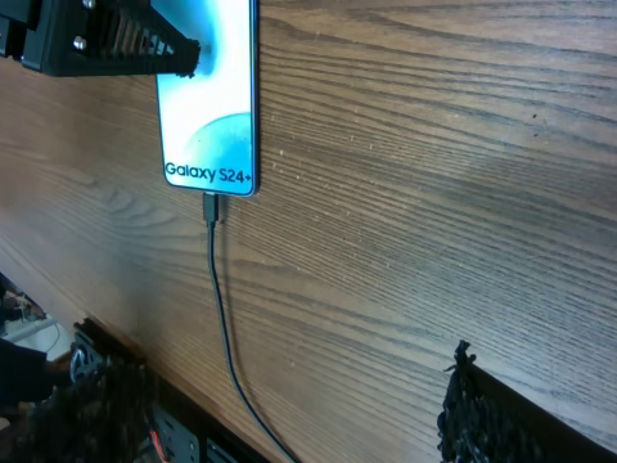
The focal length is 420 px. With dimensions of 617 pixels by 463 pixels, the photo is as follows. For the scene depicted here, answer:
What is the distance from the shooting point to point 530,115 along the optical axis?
0.185 m

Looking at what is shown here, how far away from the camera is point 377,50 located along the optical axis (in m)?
0.216

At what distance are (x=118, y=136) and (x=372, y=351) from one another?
0.291 meters

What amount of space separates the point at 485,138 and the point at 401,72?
5.3cm

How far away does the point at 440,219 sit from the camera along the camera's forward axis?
0.728 ft

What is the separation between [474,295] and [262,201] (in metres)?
0.150

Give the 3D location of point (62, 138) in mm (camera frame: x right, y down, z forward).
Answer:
(-268, -102, 444)

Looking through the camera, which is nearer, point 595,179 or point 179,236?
point 595,179

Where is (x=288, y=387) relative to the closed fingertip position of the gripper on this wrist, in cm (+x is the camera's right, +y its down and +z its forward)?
(-1.4, 9.1, 23.8)

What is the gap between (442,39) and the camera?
0.645 feet

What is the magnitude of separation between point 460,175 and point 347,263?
0.293 feet

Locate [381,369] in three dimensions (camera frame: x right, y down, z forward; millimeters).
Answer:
(47, 90, 273)

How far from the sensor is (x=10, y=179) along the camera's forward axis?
56.5 cm

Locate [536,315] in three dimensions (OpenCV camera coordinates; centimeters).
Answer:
(11.2, 4.1, 20.7)

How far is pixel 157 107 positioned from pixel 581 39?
286 millimetres

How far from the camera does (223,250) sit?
1.095ft

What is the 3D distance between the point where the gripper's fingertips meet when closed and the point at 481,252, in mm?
151

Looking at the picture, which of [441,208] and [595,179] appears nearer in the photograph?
[595,179]

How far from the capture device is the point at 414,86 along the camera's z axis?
0.690 feet

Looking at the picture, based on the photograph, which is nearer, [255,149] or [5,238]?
[255,149]

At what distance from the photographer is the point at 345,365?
0.291 m

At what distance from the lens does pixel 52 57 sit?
0.208 meters

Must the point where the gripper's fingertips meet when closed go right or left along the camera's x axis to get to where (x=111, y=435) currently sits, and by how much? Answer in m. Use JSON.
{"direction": "left", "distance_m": 0.036}

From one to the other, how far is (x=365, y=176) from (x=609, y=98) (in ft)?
0.381

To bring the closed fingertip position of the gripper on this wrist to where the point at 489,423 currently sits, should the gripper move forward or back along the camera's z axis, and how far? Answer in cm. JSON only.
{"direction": "back", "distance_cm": 1.8}

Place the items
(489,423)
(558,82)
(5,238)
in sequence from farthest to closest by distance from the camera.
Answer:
(5,238)
(558,82)
(489,423)

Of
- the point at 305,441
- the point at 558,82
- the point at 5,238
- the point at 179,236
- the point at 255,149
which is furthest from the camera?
the point at 5,238
